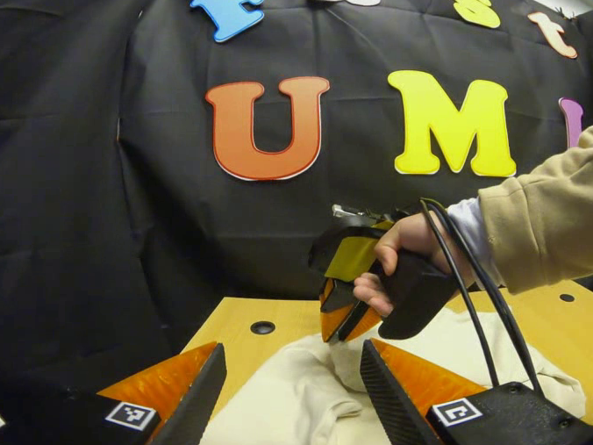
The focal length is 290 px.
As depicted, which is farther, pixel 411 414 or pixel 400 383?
pixel 400 383

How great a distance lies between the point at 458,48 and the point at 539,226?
2.380 ft

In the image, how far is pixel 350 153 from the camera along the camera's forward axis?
2.042ft

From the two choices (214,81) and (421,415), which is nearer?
(421,415)

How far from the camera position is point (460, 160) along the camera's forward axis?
570 mm

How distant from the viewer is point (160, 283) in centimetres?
74.8

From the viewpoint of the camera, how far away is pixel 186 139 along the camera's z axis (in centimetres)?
65.7

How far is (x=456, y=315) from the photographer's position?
1.687 ft

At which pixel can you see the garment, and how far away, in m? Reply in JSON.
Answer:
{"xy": [280, 427], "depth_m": 0.269}

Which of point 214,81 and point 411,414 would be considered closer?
point 411,414

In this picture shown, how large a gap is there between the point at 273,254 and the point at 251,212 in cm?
12.7

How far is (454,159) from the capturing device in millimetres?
572

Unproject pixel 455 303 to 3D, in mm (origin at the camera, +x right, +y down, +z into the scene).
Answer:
(401, 227, 597)

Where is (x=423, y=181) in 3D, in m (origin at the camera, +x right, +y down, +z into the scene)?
(0.293, -0.110, 0.598)

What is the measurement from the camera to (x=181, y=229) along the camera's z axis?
0.710 metres

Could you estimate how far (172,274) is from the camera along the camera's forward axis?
748 millimetres

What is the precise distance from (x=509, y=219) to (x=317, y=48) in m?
0.683

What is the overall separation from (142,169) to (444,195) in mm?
770
